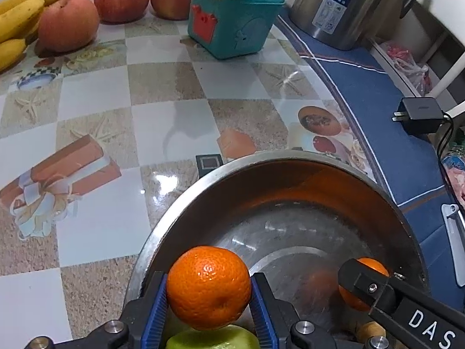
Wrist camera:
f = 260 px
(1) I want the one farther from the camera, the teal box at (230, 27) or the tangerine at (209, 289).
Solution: That would be the teal box.
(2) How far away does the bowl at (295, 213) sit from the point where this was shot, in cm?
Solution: About 18.6 centimeters.
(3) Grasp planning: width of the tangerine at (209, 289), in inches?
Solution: Around 1.4 inches across.
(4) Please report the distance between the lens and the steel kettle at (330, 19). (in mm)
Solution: Looks like 278 millimeters.
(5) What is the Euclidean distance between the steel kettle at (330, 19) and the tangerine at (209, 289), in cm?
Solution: Close to 41.7 centimeters.
